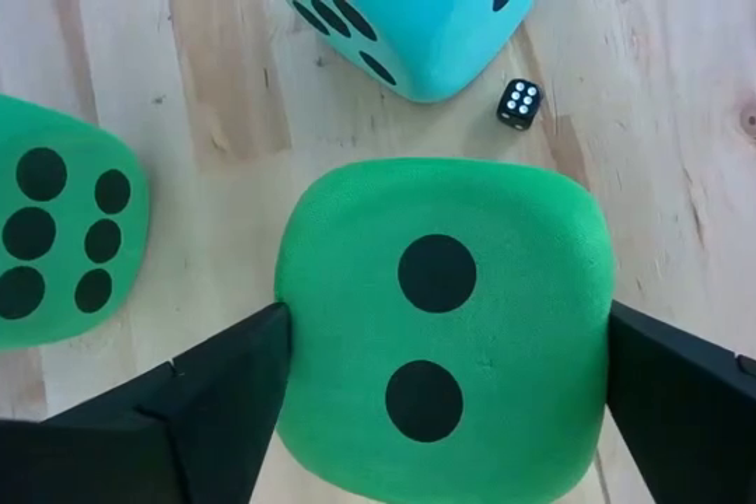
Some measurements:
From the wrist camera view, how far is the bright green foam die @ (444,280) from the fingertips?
21 mm

